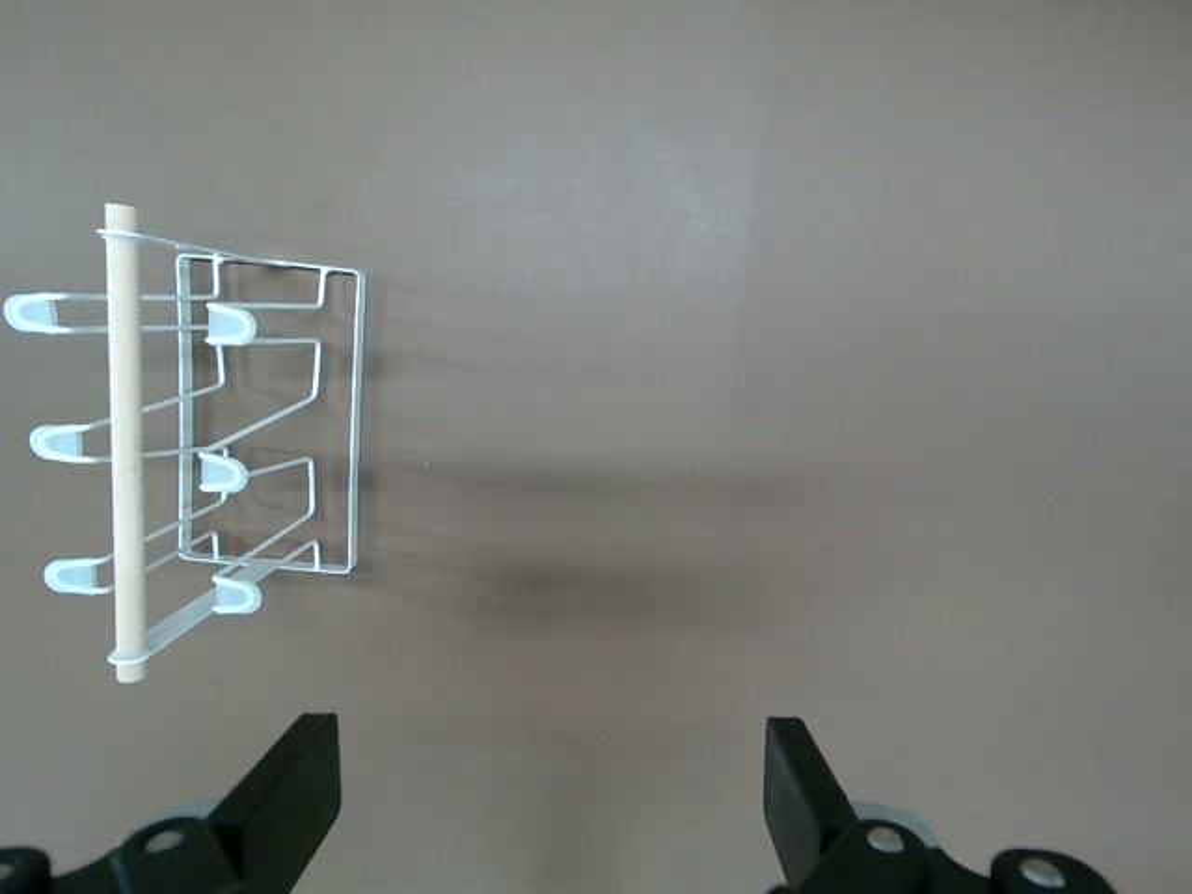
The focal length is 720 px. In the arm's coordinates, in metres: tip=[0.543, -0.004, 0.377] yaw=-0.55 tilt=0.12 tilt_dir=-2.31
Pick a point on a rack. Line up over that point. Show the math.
Rack: pixel (216, 321)
Spot straight below the gripper: (600, 431)
Error right in the picture ≈ -0.193 m
Error up in the picture ≈ 0.089 m
Picture right, in the arm's axes = (cos(yaw), sin(yaw)) = (cos(-0.55), sin(-0.55)) = (0.853, -0.523)
Picture up, in the arm's axes = (-sin(yaw), cos(yaw)) = (0.523, 0.853)
Move = error right × picture right + error up × picture up = -0.193 × (0.853, -0.523) + 0.089 × (0.523, 0.853) = (-0.118, 0.177) m
Target = tip + move = (0.543, -0.004) + (-0.118, 0.177) = (0.425, 0.173) m
Distance to move = √((-0.118)² + 0.177²) = 0.213 m
Lined up before the move (within 0.02 m)? 0.213 ≥ 0.02, so no
